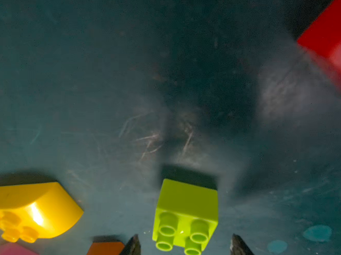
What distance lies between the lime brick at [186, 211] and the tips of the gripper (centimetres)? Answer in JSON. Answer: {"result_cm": 2.4}
